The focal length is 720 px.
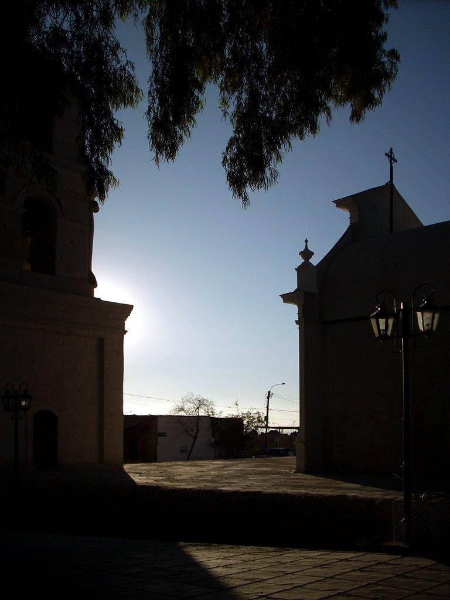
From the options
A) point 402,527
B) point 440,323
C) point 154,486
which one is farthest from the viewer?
point 440,323

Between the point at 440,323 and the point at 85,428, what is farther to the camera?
the point at 85,428

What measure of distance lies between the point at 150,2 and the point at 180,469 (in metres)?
14.0

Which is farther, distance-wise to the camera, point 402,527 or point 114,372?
point 114,372

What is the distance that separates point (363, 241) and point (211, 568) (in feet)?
44.6

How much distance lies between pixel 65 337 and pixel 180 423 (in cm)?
3182

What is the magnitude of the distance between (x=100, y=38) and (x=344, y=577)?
6717mm

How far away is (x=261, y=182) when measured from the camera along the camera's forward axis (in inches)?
352

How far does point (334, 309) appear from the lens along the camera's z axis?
61.4 ft

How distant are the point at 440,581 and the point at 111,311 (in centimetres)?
1684

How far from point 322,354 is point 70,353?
747 centimetres

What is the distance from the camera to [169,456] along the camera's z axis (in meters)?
51.0

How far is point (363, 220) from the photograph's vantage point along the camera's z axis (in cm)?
2045

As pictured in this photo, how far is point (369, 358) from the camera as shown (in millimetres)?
17906

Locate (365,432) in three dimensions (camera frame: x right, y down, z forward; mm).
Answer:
(3468, 3280, 17719)

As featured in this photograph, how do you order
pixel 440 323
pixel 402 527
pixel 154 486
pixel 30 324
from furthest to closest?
1. pixel 30 324
2. pixel 440 323
3. pixel 154 486
4. pixel 402 527

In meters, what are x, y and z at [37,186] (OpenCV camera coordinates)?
(-5.34, -3.22, 20.39)

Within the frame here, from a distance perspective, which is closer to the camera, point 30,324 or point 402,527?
point 402,527

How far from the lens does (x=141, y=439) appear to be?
46219mm

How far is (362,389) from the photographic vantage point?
58.7ft

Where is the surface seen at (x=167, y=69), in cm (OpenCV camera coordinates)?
(-72, -287, 894)

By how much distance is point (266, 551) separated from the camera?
8.77 meters

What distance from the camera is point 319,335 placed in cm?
1884
